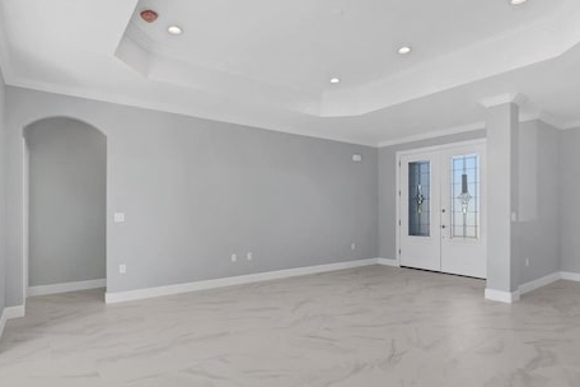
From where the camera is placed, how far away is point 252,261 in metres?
6.22

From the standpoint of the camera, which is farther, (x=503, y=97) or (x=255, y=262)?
(x=255, y=262)

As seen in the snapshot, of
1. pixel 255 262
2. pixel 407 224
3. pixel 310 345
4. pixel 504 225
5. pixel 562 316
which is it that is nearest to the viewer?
pixel 310 345

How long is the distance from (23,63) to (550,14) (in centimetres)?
500

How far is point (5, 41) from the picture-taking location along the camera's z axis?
11.4 ft

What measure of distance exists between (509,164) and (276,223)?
11.5ft

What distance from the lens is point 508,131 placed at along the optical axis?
5.00 metres

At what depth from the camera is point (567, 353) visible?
10.5 feet

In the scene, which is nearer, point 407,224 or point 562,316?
point 562,316

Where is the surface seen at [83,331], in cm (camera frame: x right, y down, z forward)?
(-204, 137, 378)

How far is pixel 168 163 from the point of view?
17.8ft

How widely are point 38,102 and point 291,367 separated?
13.4ft

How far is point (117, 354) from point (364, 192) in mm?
5754

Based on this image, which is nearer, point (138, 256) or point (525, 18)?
point (525, 18)

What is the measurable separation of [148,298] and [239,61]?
3.23m

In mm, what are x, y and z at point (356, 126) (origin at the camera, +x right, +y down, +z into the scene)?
(1139, -1130, 6701)

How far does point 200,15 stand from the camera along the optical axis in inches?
140

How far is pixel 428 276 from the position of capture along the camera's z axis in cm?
667

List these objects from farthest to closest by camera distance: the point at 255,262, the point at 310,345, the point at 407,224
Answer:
the point at 407,224 → the point at 255,262 → the point at 310,345

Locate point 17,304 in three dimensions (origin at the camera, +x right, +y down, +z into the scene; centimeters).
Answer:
(-306, 125, 430)

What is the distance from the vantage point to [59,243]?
5.58m

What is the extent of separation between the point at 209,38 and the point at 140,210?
241 cm

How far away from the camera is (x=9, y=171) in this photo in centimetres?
433
